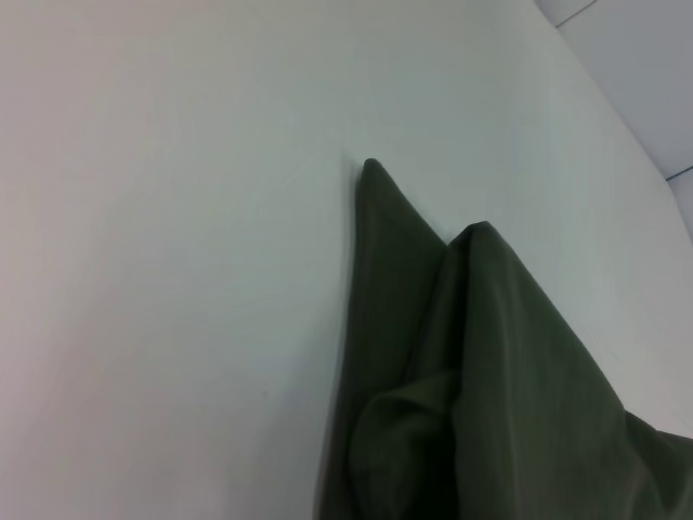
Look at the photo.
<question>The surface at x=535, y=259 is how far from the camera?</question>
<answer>46 centimeters</answer>
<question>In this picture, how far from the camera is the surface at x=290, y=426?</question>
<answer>21 centimeters</answer>
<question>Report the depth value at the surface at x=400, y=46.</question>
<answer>44 centimeters</answer>
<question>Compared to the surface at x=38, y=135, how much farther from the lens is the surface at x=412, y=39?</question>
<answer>27 centimeters</answer>
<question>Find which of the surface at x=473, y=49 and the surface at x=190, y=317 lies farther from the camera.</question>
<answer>The surface at x=473, y=49</answer>
